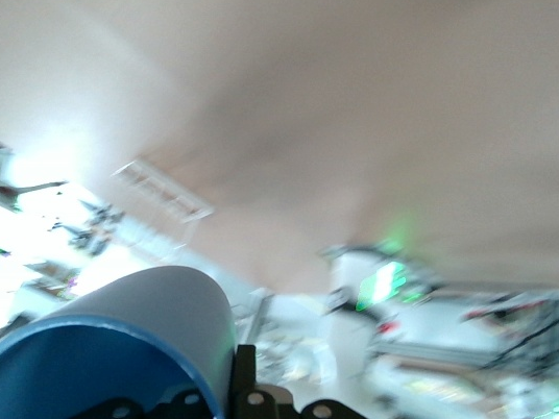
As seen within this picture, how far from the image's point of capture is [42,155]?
3.592 feet

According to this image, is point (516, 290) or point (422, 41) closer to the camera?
point (422, 41)

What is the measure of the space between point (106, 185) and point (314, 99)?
0.781 m

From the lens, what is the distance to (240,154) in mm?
735

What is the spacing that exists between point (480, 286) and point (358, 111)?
540 millimetres

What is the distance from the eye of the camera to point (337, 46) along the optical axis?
461mm

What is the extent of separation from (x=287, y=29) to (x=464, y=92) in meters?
0.210

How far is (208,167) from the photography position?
2.697ft

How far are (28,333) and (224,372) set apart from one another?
58 mm

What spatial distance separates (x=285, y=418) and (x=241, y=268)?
1.278 metres

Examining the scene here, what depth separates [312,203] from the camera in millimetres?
804

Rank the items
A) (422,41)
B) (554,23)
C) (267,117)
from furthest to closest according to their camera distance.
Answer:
(267,117)
(422,41)
(554,23)

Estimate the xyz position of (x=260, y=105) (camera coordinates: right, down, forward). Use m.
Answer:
(-0.029, -0.152, 0.598)

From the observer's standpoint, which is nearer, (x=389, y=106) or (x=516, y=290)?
(x=389, y=106)

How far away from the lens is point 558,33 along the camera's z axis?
1.220 ft

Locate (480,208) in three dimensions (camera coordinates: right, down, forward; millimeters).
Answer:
(309, 0, 633)

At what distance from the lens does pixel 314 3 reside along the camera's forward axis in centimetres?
42.4

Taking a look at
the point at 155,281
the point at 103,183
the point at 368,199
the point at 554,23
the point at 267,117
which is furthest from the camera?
the point at 103,183

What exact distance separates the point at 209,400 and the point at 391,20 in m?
0.409

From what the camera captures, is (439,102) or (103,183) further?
(103,183)

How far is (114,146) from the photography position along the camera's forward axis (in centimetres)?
88.5

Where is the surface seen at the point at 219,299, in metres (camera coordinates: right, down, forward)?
(-0.026, 0.038, 0.170)

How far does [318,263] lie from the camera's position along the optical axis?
3.542 feet
